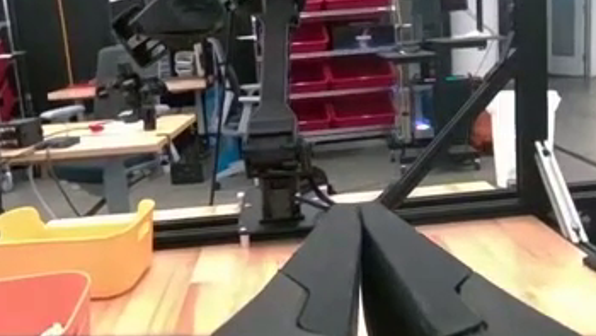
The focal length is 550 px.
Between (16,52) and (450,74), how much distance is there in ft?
11.43

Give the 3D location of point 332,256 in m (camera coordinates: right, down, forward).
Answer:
(0.005, 0.013, 0.080)

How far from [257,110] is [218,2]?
0.981ft

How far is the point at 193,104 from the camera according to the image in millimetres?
4650

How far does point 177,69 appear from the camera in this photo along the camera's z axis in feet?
15.71

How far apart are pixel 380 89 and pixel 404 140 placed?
19.13 inches

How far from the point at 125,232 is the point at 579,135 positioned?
4228 mm

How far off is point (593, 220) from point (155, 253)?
0.62 meters

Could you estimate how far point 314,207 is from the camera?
820 mm

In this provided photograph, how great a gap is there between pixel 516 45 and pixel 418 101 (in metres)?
3.88

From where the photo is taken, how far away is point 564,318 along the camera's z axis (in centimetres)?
52.0

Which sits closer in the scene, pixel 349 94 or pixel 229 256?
pixel 229 256

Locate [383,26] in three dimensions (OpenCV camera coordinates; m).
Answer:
(0.722, -1.185, 4.540)

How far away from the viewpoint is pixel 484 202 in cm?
81.4

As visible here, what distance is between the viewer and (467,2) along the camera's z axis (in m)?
4.06

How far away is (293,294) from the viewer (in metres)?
0.07

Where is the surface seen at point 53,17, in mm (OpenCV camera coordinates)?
(-2006, -1236, 4500)

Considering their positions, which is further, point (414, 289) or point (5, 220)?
point (5, 220)

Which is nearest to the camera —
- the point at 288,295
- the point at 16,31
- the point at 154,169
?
the point at 288,295

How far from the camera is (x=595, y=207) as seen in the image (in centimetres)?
78.4

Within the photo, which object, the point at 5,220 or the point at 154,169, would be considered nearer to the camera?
the point at 5,220

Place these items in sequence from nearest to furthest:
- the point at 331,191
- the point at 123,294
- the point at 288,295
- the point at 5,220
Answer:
1. the point at 288,295
2. the point at 123,294
3. the point at 5,220
4. the point at 331,191

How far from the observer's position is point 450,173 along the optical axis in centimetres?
395.1
